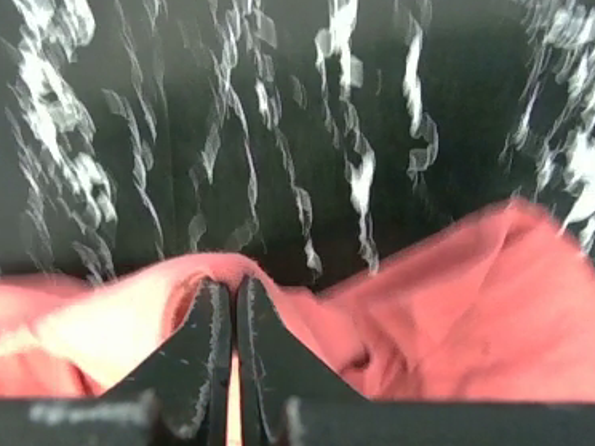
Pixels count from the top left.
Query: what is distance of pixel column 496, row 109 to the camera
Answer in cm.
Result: 37.2 cm
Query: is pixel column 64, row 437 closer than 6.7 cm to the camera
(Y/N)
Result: Y
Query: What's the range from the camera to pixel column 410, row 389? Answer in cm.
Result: 36.4 cm
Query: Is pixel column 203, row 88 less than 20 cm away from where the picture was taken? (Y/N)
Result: N
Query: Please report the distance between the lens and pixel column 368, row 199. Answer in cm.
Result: 38.9 cm
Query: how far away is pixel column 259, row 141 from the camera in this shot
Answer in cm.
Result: 40.5 cm
